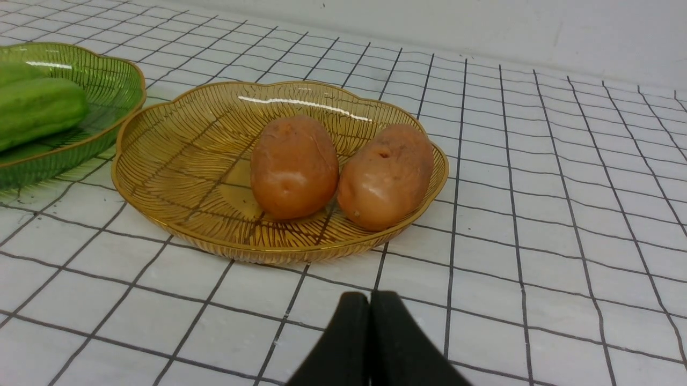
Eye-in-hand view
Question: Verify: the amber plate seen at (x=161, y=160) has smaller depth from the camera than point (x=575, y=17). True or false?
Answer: true

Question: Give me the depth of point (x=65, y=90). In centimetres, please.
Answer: ~40 centimetres

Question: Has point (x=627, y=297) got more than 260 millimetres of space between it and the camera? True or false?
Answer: true

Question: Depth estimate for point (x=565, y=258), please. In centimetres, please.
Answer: ~36 centimetres

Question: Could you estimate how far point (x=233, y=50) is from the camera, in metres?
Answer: ~0.64 metres

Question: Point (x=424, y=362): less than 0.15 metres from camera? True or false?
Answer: true

